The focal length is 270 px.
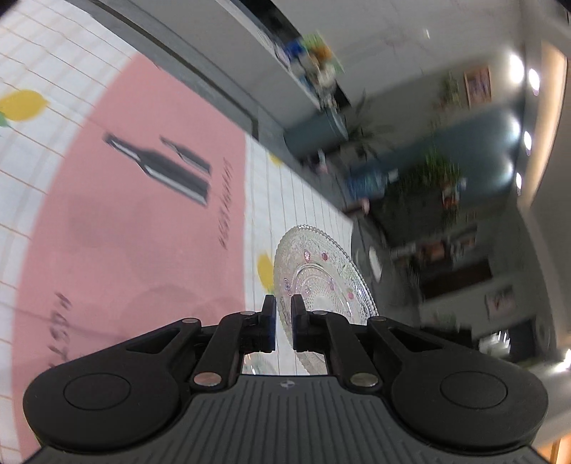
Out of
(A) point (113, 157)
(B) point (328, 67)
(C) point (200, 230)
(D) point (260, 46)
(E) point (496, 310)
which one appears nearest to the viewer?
(A) point (113, 157)

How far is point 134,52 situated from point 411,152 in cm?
267.3

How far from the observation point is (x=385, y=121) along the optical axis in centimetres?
207.1

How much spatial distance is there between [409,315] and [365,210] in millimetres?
2386

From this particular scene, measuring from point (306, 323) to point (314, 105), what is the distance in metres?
1.803

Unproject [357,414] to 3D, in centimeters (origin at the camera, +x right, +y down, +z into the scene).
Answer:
(1.6, 3.9, 4.9)

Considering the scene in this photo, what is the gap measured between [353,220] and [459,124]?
1.494 m

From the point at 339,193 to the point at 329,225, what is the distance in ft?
5.649

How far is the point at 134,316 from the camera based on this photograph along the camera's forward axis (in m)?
0.214

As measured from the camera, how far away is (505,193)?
10.116 ft

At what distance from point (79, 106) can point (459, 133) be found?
2.923 m

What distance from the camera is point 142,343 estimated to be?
0.238ft

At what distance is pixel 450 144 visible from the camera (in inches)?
89.67

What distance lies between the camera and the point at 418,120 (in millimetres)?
2048

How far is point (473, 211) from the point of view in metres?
3.512

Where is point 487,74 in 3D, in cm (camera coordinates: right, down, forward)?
(175.7, -145.0, 147.6)

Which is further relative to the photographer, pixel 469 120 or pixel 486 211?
pixel 486 211

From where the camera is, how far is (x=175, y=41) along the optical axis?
1.026m

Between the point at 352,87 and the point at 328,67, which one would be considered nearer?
the point at 328,67

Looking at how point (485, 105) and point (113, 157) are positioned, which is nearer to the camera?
point (113, 157)

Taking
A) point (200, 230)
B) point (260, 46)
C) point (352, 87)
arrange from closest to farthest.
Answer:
point (200, 230) < point (260, 46) < point (352, 87)

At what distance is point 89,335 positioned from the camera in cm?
16.9

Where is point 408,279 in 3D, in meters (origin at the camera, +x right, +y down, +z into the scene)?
(2.211, 0.712, 4.448)
